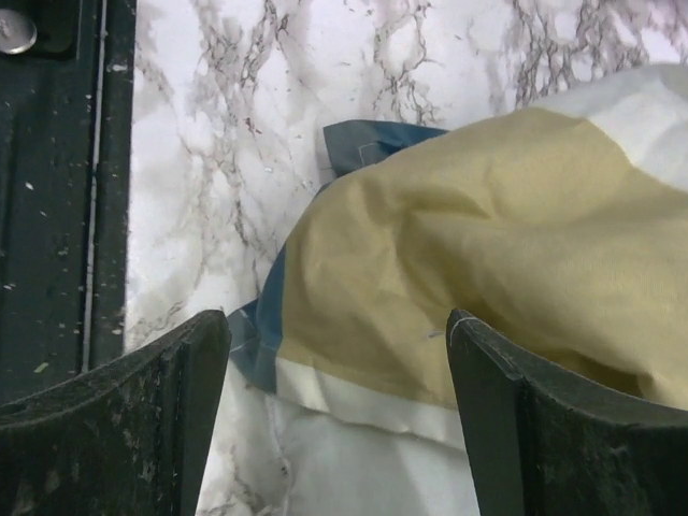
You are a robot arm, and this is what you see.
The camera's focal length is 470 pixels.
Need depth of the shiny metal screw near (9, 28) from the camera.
292 millimeters
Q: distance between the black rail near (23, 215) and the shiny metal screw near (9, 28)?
122 millimeters
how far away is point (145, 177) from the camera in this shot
295 millimeters
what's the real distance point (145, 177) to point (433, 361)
219 millimeters
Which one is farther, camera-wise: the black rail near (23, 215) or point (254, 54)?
point (254, 54)
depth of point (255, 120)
320 millimeters
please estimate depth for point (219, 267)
292 millimeters
